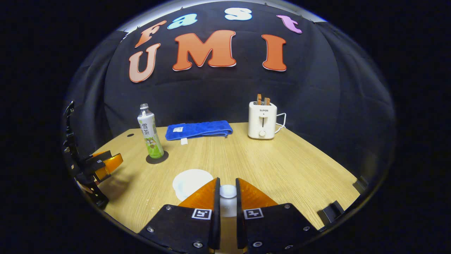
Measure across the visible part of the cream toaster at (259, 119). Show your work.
Physical size ≈ 12.6 cm
Opposite edges: (248, 119), (276, 120)
Apparent size = sqrt((276 - 248)^2 + (120 - 119)^2) = 28 px
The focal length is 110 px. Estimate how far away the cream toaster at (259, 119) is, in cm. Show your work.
Depth = focal length * physical size / apparent size = 110 * 12.6 / 28 = 49.5 cm
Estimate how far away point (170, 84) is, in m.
0.570
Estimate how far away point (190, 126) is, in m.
0.623
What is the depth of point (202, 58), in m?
0.512
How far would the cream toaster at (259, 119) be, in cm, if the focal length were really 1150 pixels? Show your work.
Depth = focal length * physical size / apparent size = 1150 * 12.6 / 28 = 517.5 cm
